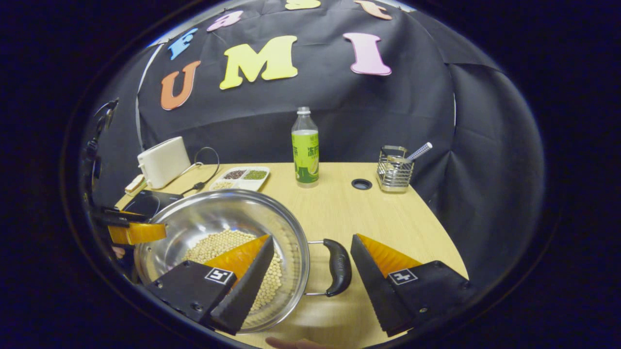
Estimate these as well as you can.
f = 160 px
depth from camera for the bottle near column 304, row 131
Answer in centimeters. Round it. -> Roughly 33 cm
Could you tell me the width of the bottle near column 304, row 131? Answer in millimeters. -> Roughly 58 mm
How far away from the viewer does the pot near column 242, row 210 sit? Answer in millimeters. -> Roughly 245 mm
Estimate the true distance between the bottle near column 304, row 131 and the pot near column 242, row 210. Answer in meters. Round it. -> Roughly 0.22 m
